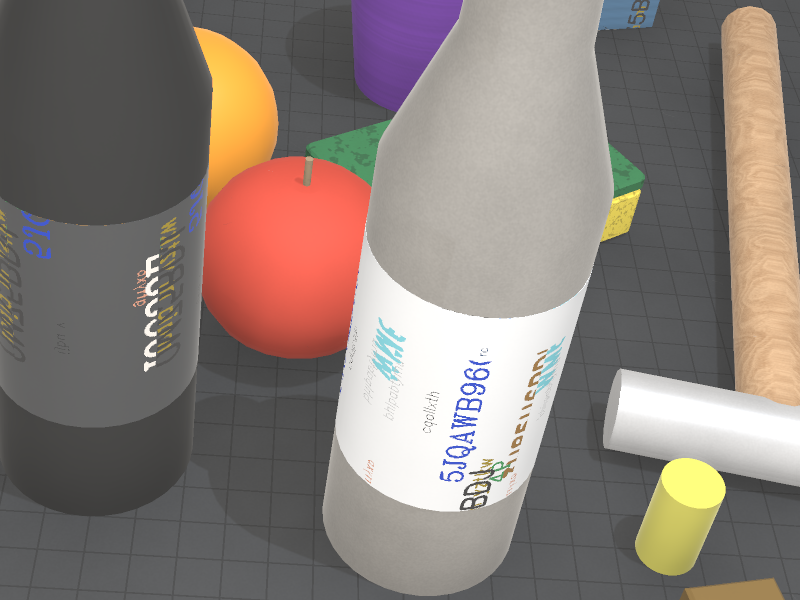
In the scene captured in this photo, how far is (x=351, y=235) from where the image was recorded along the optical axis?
1.520ft

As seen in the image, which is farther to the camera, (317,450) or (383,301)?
(317,450)

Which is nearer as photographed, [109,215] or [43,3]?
[43,3]

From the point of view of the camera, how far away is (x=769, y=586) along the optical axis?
0.438 metres

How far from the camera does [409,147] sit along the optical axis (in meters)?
0.347

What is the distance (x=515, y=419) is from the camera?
389mm

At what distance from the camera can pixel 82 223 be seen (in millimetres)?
363

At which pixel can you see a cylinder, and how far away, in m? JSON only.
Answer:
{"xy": [679, 516], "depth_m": 0.436}

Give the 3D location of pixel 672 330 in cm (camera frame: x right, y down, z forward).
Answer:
(10.0, 1.1, 53.7)

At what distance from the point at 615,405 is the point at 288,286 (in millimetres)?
114

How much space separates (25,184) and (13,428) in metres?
0.097

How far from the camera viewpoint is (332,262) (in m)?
0.460

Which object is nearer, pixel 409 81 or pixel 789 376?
pixel 789 376

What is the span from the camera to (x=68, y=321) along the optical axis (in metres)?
0.386

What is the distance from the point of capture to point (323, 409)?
0.485m

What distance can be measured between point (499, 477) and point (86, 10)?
16.8cm

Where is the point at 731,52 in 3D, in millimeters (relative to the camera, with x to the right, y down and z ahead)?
(147, -110, 649)

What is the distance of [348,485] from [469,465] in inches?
1.70
